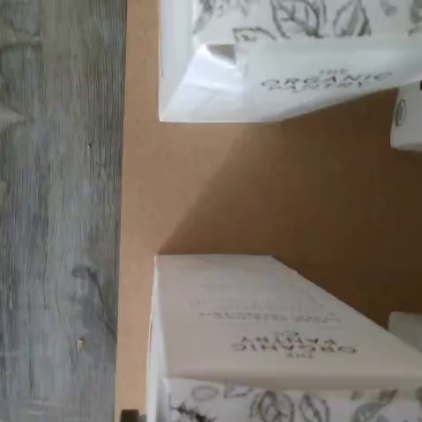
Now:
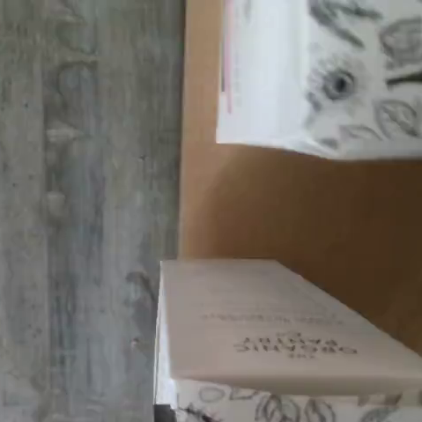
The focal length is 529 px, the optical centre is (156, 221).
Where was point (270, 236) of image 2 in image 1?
[216, 221]
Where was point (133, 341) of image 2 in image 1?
[79, 340]
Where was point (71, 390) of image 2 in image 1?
[12, 395]
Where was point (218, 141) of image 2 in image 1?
[160, 118]
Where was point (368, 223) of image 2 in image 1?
[318, 207]
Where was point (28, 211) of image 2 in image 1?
out of view
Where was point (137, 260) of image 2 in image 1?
[84, 253]
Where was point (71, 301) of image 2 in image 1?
[13, 298]
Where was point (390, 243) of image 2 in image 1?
[341, 228]
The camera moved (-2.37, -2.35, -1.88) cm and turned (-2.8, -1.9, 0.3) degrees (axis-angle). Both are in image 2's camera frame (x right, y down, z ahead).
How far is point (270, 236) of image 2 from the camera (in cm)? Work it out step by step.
Same point in image 1: (216, 221)
Lens distortion: small
With the camera's turn undone = (216, 221) rotated by (2.8, 1.9, -0.3) degrees = (234, 195)
Shift in y = 195 − 236 = -41 px
Pixels from centre = 195 − 221 = -26 px
Depth = (focal length × move down − pixels from centre × move ahead) ÷ shift = (529 × (-2.35) − (-26) × (-1.88)) ÷ (-41) = (-1243.15 − 48.88) ÷ (-41) = -1292.03 ÷ (-41) = 31.5 cm
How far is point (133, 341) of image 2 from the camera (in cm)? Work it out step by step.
Same point in image 1: (79, 340)
Lens distortion: small
With the camera's turn undone = (79, 340) rotated by (2.8, 1.9, -0.3) degrees = (98, 313)
Shift in x = 98 − 133 = -35 px
Pixels from centre = 98 − 156 = -58 px
Depth = (focal length × move right − pixels from centre × move ahead) ÷ shift = (529 × (-2.37) − (-58) × (-1.88)) ÷ (-35) = (-1253.73 − 109.04) ÷ (-35) = -1362.77 ÷ (-35) = 38.9 cm
